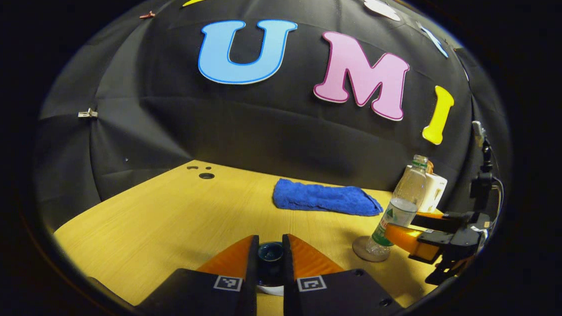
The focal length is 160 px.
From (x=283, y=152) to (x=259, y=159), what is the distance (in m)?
0.092

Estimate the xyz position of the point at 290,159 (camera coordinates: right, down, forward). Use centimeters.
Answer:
(3.3, 0.5, 55.9)

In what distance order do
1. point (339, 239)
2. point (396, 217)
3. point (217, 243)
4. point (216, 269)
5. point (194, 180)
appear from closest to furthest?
point (216, 269)
point (396, 217)
point (217, 243)
point (339, 239)
point (194, 180)

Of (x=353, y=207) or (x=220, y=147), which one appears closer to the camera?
(x=353, y=207)

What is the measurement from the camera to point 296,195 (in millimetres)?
415

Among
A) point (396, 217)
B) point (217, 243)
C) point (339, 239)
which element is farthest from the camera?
point (339, 239)

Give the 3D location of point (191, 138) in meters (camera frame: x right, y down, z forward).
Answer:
(-0.344, -0.091, 0.549)

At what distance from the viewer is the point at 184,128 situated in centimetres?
52.7

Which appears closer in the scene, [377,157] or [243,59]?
[243,59]

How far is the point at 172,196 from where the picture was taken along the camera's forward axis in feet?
1.090

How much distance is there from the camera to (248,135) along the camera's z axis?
0.531 metres

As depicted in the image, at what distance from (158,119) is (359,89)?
75.5cm

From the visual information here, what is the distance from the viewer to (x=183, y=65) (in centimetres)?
40.5

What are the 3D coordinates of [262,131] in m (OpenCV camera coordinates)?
(-0.059, -0.101, 0.519)

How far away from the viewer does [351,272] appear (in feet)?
0.210

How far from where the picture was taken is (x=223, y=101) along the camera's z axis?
18.79 inches

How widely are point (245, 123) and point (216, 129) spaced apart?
11.2 cm

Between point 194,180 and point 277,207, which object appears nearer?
point 277,207

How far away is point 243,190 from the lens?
0.457 meters

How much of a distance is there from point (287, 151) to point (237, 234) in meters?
0.357

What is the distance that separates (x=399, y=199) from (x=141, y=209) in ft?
1.666

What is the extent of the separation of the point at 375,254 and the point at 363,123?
0.438 metres

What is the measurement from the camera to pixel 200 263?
166 mm
